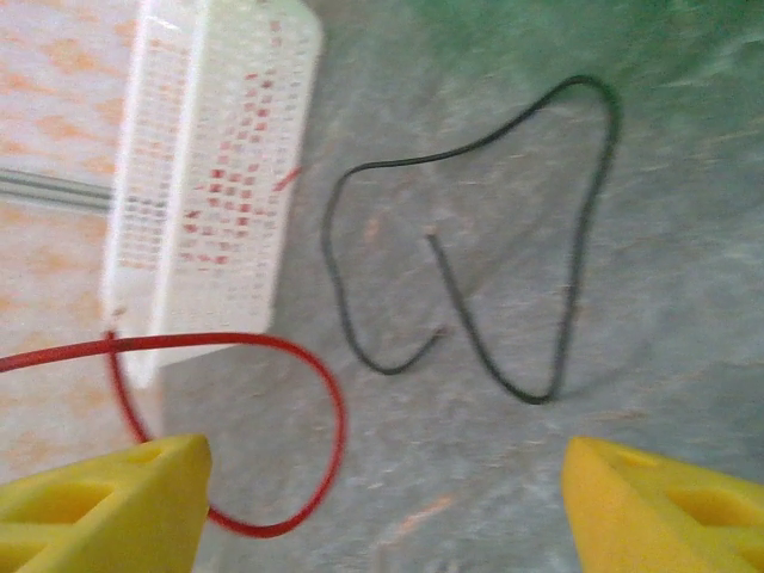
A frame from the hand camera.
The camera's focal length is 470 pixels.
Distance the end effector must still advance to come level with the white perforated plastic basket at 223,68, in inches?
Roughly 11.3 inches.

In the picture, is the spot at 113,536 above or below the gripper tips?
Below.

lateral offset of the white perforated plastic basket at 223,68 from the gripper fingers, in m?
0.114 meters to the left.

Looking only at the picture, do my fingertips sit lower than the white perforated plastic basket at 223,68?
Yes.

